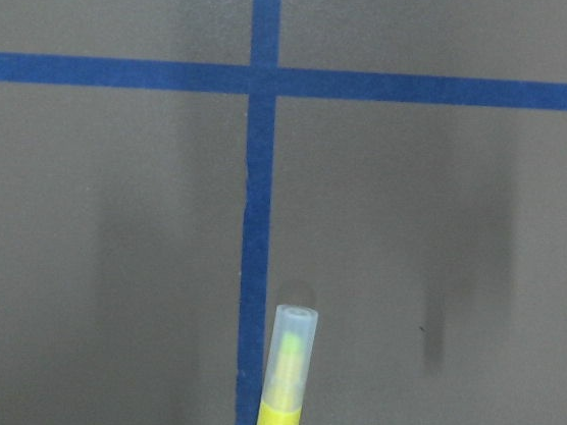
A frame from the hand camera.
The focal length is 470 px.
Tell me how far into the scene the point at (72, 375) sits, measured from the camera. Roughly is fine.
=> approximately 178 millimeters
What distance is there between the point at (72, 375) and the point at (321, 180)? Roughly is fine.
=> approximately 120 millimeters
Tell me how far into the scene the point at (362, 22) sits, measured from the camera. Roughly is fine.
=> approximately 174 millimeters
What depth does the camera see the point at (71, 253) at? Roughly is fine.
=> approximately 174 millimeters
camera to the point at (208, 306) distance pls
Roughly is fine.
=> approximately 178 millimeters
Please tell me the depth of the point at (321, 180) as seen from the camera. Roughly is fine.
=> approximately 177 millimeters
What's the z-distance of the point at (306, 139) from the camera? Roughly is fine.
=> approximately 176 millimeters
What's the range from the camera to the point at (285, 410)? Roughly is fine.
=> approximately 169 millimeters
